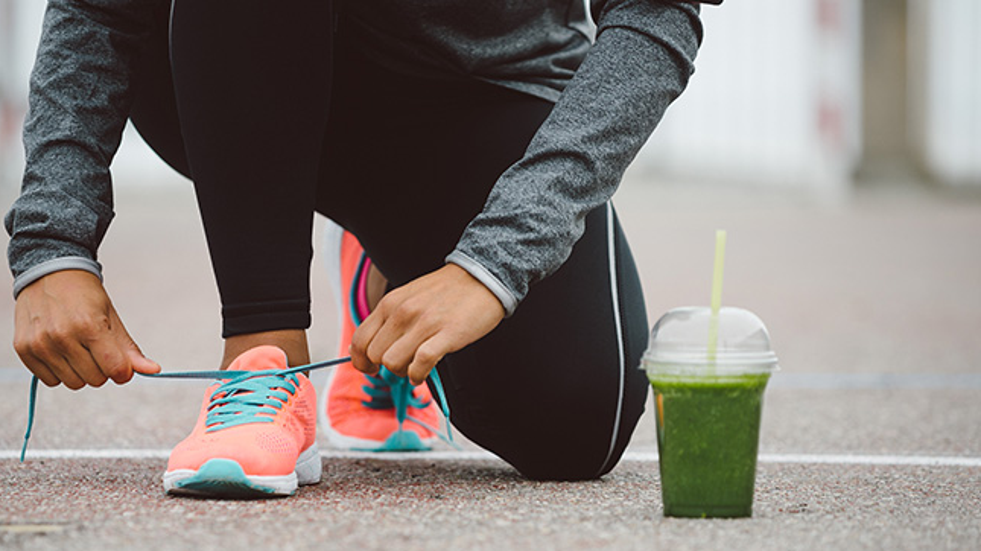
Prompt: Does the coral running shoe seen at (356, 390) measure less than 0.05 metres from side to side?
Response: No

Prompt: What's the biggest dimension of the domed plastic lid, in meters? Leave out the unit.
Response: 0.08

Prompt: the plastic cup vs the coral running shoe seen at (356, 390), which is further away
Response: coral running shoe

Prompt: What length does the plastic cup have, in meters? Leave out the unit.
Response: 0.14

